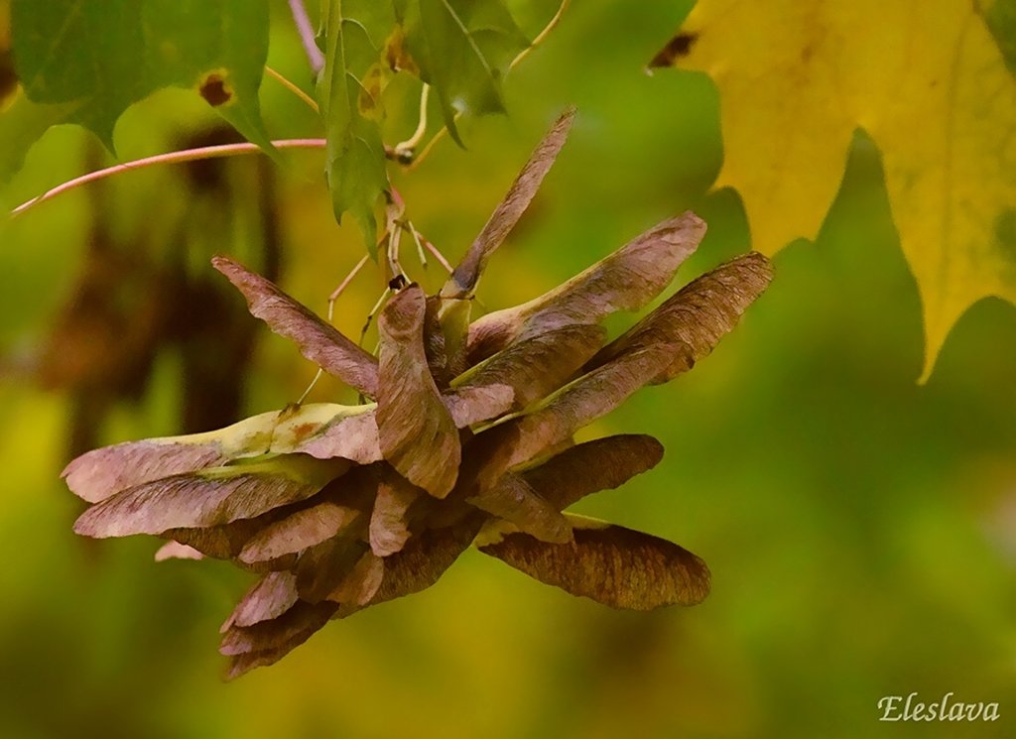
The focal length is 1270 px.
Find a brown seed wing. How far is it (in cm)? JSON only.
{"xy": [208, 497], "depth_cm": 17.6}
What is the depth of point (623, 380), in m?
0.173
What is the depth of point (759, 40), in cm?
22.2
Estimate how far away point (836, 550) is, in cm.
26.0
